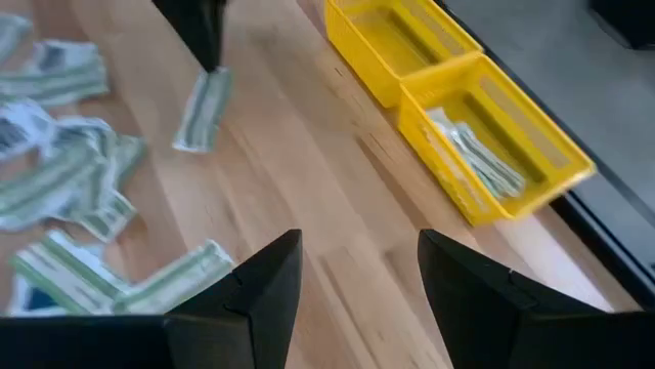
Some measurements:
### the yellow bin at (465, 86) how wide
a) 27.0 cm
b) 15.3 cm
b)

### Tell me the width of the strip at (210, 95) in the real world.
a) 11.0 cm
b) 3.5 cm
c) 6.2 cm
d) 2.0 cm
b)

